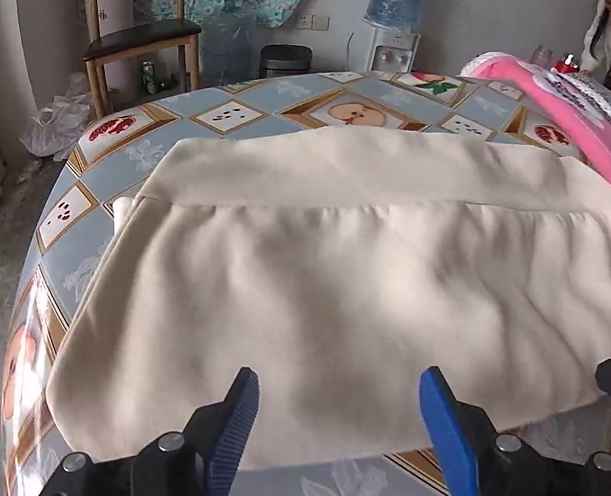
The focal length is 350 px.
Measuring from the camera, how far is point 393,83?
47.2 cm

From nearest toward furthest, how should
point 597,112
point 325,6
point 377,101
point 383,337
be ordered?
1. point 383,337
2. point 377,101
3. point 597,112
4. point 325,6

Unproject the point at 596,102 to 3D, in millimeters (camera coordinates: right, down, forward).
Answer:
(678, -386, 560)

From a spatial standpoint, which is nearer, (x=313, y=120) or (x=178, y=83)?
(x=313, y=120)

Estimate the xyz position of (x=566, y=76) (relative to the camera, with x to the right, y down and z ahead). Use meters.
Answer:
(0.655, -0.482, 0.631)

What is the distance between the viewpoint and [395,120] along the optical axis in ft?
1.261

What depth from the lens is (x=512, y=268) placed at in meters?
0.202

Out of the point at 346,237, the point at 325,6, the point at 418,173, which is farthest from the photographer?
the point at 325,6

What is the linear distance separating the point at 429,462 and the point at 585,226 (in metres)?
0.255

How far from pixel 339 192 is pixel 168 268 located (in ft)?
0.397

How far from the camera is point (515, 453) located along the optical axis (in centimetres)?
5.9

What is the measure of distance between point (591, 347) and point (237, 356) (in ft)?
0.704

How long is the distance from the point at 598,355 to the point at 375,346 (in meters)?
0.155

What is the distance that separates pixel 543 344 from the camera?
0.507 feet

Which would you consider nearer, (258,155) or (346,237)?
(346,237)

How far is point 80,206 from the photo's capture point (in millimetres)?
256

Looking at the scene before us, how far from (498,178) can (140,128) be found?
0.363 meters

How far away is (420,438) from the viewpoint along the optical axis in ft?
0.438

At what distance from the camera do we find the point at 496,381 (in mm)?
141

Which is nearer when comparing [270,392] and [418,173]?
[270,392]

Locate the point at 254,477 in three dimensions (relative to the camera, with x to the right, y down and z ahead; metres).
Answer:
(-0.026, 0.104, 0.132)

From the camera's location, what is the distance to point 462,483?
0.061m

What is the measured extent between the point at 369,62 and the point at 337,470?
178.3cm
